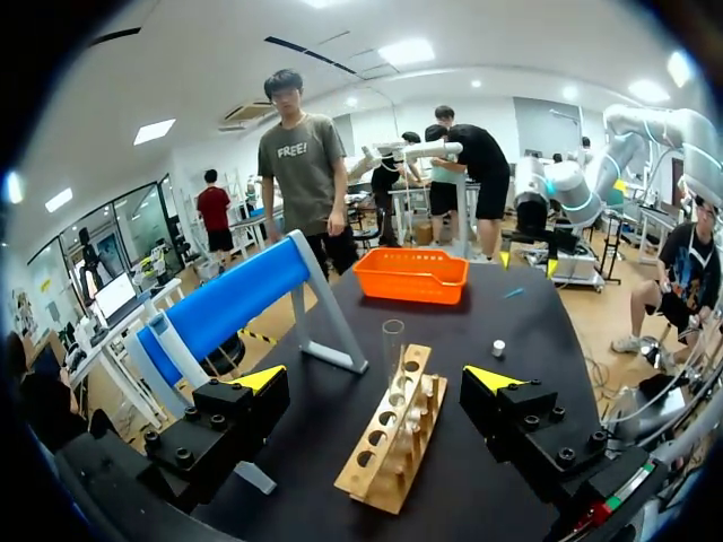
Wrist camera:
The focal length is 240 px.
Query: Need depth of the orange bin from the camera. (Unit: inches)
Result: Around 23.4 in.
Query: Tell me how long the orange bin is, end to end. (Unit: inches)
Result: Around 12.7 in.
